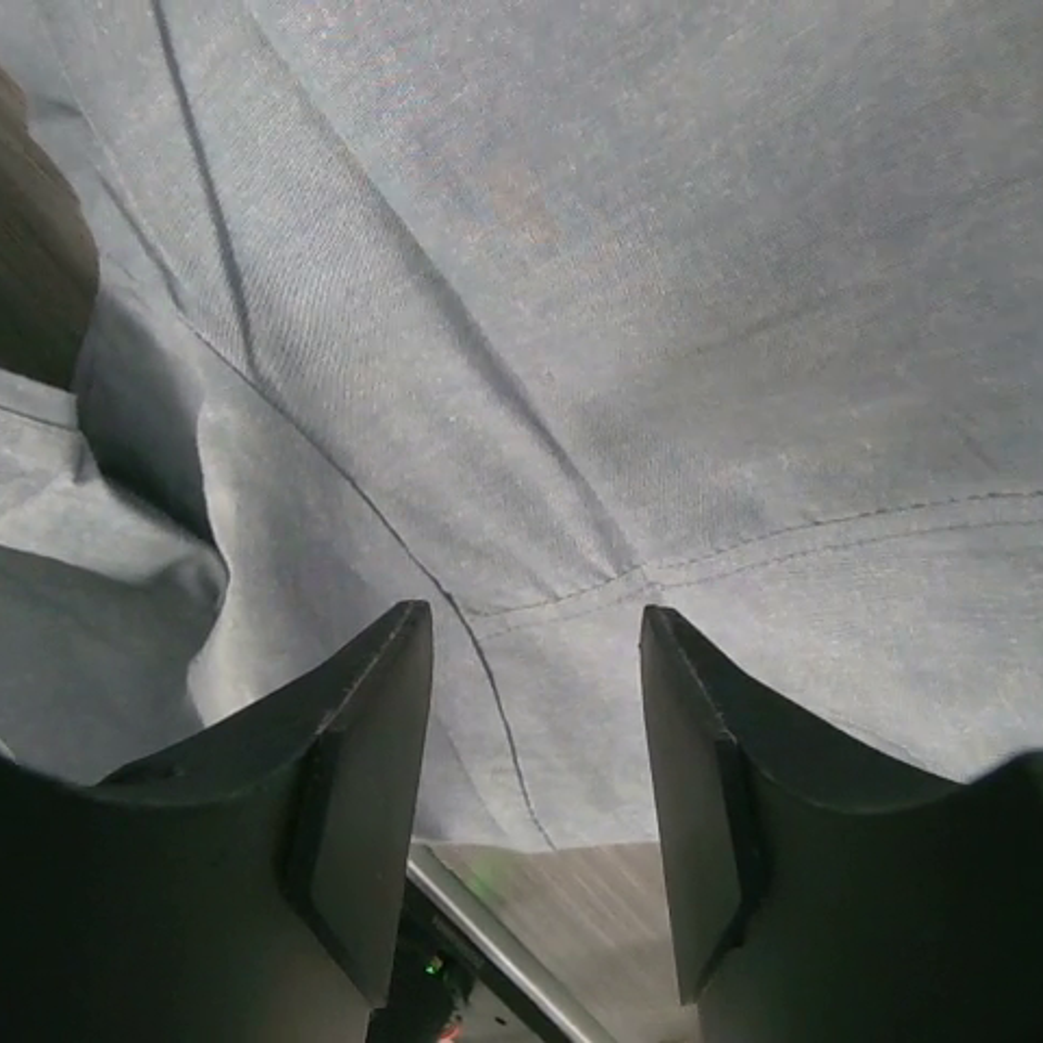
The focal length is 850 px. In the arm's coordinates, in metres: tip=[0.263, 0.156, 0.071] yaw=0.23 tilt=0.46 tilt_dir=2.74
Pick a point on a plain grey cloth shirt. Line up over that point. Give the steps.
Plain grey cloth shirt: at (763, 327)
Spot straight below the gripper: (633, 460)
Gap right in the picture ≈ 0.025 m
Gap up in the picture ≈ 0.036 m
Picture right, in the arm's axes = (cos(yaw), sin(yaw)) = (cos(0.23), sin(0.23)) = (0.974, 0.228)
Picture up, in the arm's axes = (-sin(yaw), cos(yaw)) = (-0.228, 0.974)
Move = gap right · picture right + gap up · picture up = 0.025 · (0.974, 0.228) + 0.036 · (-0.228, 0.974) = (0.016, 0.041) m
Target = tip + move = (0.263, 0.156) + (0.016, 0.041) = (0.279, 0.197) m
Length of the move = √(0.016² + 0.041²) = 0.044 m
Lined up already (within 0.02 m)? 0.044 ≥ 0.02, so no
